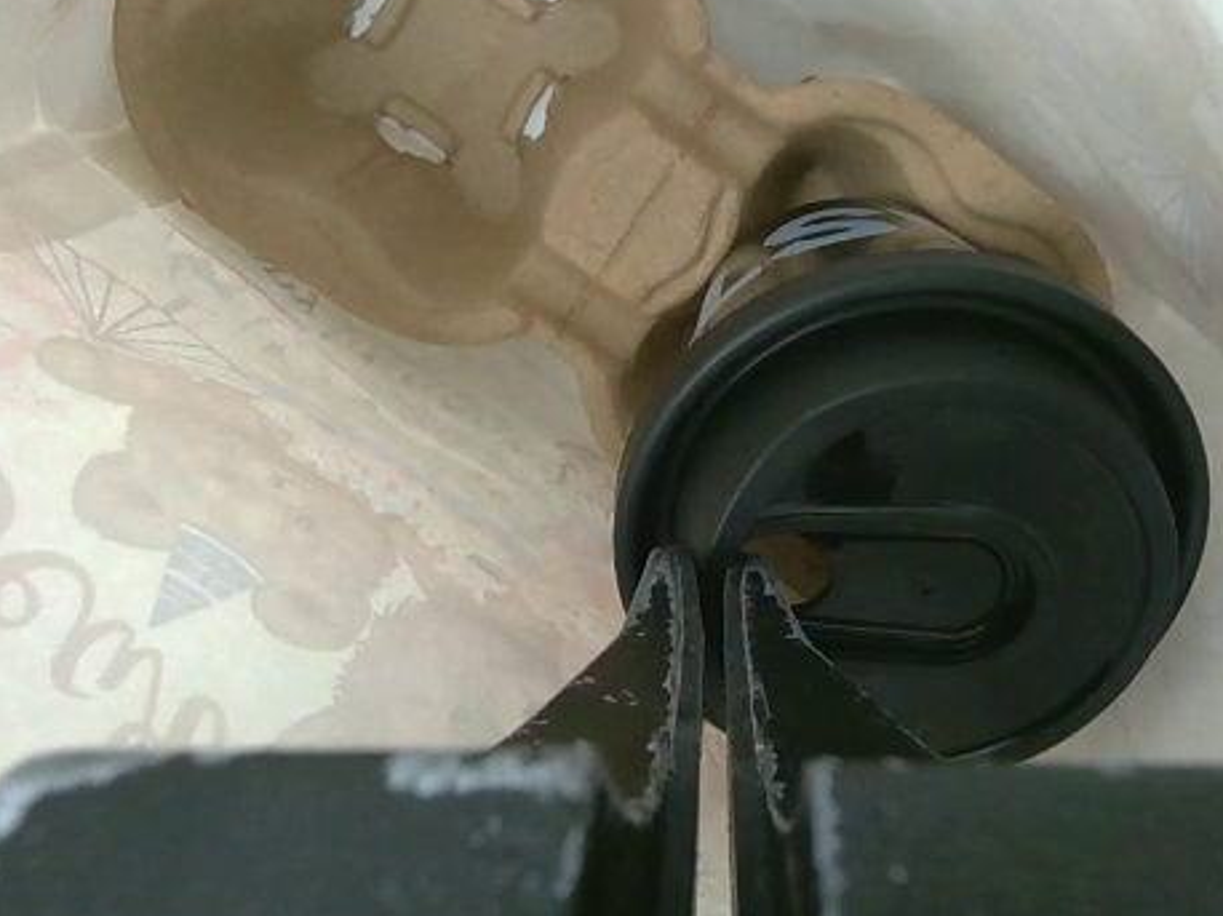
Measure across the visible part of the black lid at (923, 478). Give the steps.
Real size ≈ 7.8 cm
Opposite edges: (685, 358), (1176, 606)
Size in pixels = √((1176 − 685)² + (606 − 358)²) = 550 px
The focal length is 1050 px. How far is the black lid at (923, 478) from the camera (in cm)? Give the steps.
Depth = focal length × real size ÷ size in pixels = 1050 × 7.8 ÷ 550 = 14.9 cm
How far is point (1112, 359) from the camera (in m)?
0.143
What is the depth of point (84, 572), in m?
0.137
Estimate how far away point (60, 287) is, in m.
0.179
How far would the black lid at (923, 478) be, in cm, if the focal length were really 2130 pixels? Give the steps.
Depth = focal length × real size ÷ size in pixels = 2130 × 7.8 ÷ 550 = 30.2 cm
